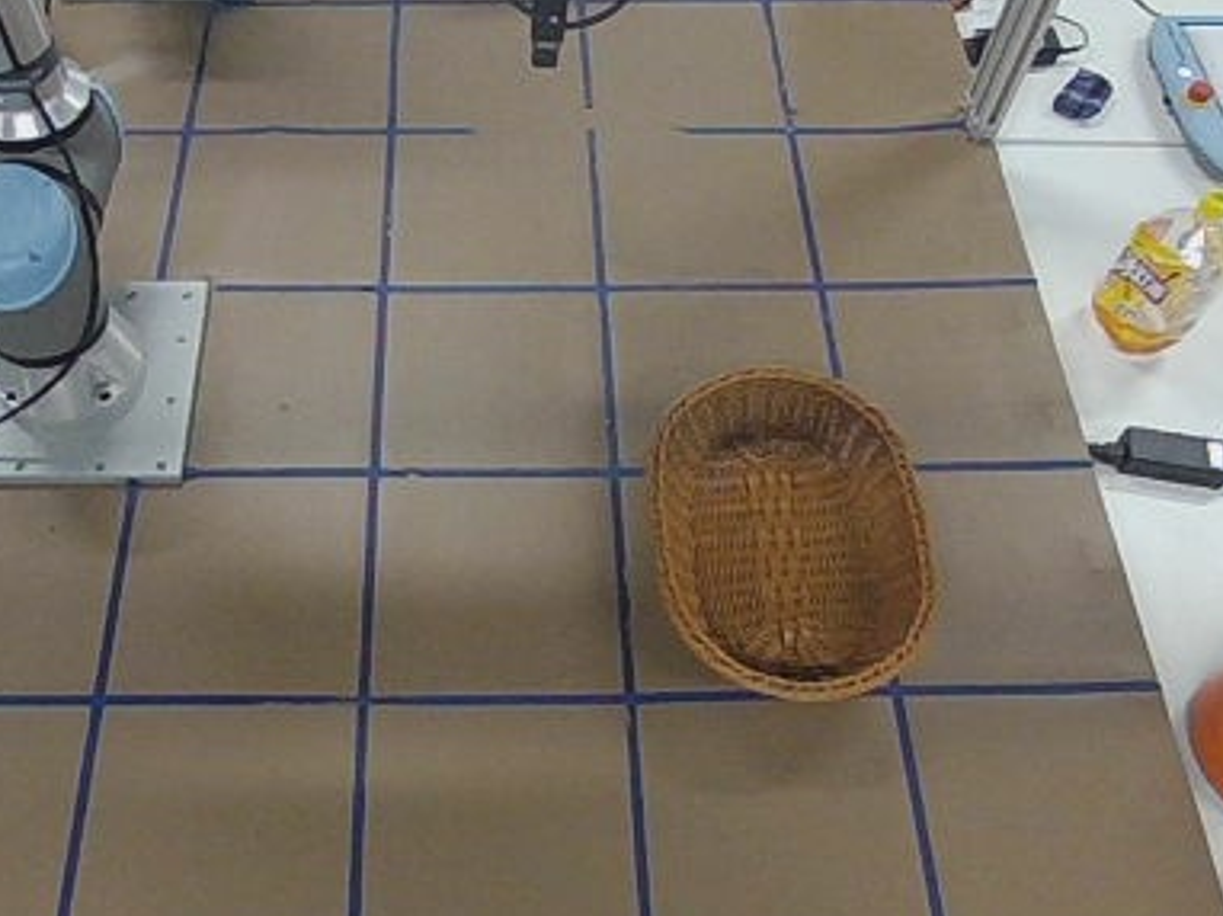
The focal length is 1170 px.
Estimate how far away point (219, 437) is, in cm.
120.8
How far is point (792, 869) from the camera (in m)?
0.98
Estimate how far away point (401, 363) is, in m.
1.25
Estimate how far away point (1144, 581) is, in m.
1.20
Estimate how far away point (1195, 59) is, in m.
1.55
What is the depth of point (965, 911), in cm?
96.8
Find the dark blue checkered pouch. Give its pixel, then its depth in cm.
(1083, 94), 152.4 cm
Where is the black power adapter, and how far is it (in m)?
(1195, 459), 1.254 m
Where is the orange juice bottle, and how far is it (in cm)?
(1166, 267), 126.5 cm
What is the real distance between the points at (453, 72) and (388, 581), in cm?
71.6
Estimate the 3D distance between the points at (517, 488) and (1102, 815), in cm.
59.7
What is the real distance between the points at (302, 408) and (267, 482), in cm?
9.5
